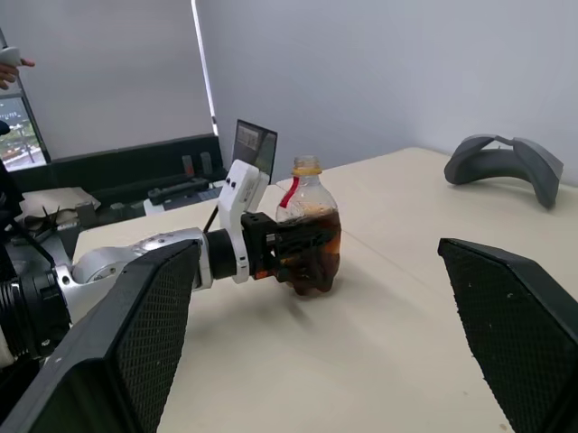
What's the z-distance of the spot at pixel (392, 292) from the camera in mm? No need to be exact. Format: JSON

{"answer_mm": 403}

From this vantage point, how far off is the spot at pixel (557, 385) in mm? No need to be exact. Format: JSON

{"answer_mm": 61}

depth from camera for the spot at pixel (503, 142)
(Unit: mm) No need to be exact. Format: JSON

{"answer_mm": 593}

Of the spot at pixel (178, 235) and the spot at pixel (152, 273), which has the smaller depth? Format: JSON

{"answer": "spot at pixel (152, 273)"}

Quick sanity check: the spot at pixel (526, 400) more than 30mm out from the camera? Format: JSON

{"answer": true}

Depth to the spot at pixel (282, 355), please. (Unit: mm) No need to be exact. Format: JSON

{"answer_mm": 335}

